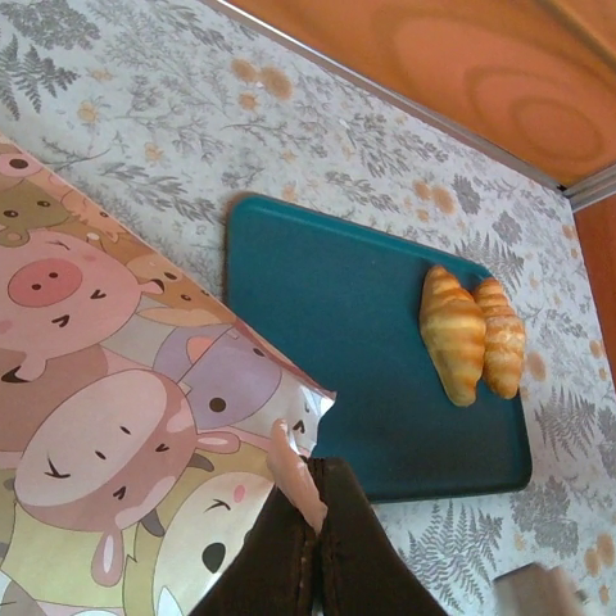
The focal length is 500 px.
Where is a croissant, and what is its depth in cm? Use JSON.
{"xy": [451, 320], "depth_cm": 51.1}
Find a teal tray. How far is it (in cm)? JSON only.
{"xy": [325, 285], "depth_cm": 48.5}
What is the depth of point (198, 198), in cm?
43.8
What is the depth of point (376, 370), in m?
0.488
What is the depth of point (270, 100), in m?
0.528
